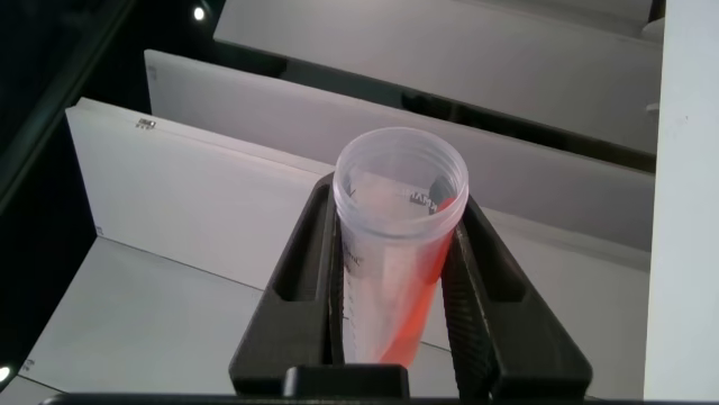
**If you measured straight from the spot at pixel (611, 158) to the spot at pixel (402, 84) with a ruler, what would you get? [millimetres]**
855

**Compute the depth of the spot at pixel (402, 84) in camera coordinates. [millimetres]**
1394

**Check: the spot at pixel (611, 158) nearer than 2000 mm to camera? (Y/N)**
Y

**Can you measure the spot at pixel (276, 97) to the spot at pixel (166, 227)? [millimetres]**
506

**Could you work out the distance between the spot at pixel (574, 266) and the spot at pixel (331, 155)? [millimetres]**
677

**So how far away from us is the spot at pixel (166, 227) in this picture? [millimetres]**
1076

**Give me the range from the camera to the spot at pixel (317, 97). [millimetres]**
1020

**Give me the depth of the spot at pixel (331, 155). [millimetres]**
1084

